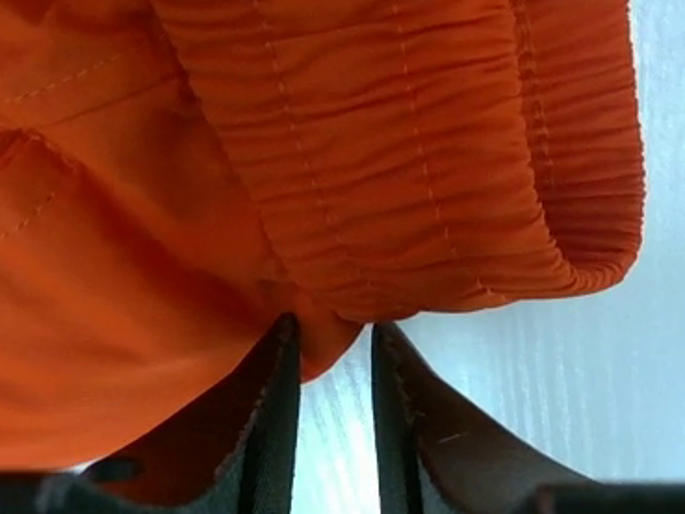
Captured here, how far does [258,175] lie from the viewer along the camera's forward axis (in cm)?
13.2

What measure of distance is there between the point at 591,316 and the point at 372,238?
0.066 metres

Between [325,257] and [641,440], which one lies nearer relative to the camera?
[325,257]

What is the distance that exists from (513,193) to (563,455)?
0.090m

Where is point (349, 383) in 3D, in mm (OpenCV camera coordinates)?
(2, 31, 177)

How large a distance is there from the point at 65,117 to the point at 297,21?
0.048 m

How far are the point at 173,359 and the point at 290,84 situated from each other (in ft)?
0.215

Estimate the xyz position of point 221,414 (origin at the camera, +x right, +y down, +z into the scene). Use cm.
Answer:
(-1.6, 2.1, 9.4)

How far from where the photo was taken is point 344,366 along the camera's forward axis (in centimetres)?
17.5

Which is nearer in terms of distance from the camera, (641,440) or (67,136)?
(67,136)

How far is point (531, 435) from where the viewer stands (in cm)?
18.4

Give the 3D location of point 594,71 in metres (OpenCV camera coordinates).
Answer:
(0.048, -0.035, 0.140)

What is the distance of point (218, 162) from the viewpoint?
13.8cm

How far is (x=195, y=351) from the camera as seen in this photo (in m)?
0.155

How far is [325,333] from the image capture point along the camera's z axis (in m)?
0.152

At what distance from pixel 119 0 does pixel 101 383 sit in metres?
0.081

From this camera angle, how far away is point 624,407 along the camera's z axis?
18.0 centimetres

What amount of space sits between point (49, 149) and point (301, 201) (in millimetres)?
50

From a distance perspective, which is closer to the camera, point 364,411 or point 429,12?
point 429,12

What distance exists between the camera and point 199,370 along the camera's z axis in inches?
6.14

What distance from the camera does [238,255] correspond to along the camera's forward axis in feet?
0.474
